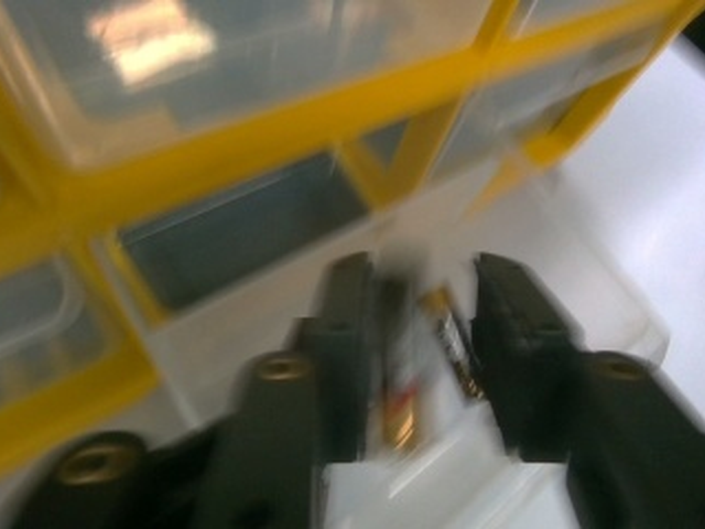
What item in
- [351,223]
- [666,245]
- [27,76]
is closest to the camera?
[27,76]

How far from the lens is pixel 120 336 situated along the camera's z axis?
16.7 centimetres

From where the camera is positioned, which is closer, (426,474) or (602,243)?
(426,474)

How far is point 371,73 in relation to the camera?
0.127 meters

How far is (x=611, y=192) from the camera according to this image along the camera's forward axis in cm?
29.3

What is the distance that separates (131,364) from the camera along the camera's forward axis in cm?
17.4

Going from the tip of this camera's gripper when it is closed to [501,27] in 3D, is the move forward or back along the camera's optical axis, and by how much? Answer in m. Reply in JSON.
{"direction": "forward", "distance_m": 0.021}

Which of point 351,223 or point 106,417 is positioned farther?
point 351,223

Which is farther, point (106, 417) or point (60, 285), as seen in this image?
point (106, 417)

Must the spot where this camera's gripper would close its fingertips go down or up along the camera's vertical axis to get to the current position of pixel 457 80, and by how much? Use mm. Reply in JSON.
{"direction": "up", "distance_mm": 62}

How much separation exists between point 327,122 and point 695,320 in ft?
0.837

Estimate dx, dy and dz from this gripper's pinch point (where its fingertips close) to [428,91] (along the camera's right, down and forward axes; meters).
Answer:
(0.007, -0.057, 0.024)

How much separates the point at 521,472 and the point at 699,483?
0.182 metres

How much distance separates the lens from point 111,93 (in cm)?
8.9

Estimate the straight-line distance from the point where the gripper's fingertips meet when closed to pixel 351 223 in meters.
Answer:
0.125

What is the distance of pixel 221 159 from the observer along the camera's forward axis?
11.0cm

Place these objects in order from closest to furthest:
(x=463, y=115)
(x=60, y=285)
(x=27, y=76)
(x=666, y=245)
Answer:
(x=27, y=76) → (x=60, y=285) → (x=463, y=115) → (x=666, y=245)

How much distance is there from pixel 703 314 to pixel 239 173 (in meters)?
0.279

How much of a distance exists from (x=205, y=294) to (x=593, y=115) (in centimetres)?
21.7

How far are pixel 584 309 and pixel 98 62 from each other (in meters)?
0.246

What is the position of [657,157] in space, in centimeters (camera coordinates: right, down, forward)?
(20.9, -7.3, 31.5)

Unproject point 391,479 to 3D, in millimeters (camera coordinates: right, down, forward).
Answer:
(16, 89, 196)

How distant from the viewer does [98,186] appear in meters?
0.098

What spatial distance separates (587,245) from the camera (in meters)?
0.271

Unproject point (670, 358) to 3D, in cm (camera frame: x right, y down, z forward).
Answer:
(17.2, 5.1, 24.8)

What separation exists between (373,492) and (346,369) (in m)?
0.142

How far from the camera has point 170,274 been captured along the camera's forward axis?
0.680ft
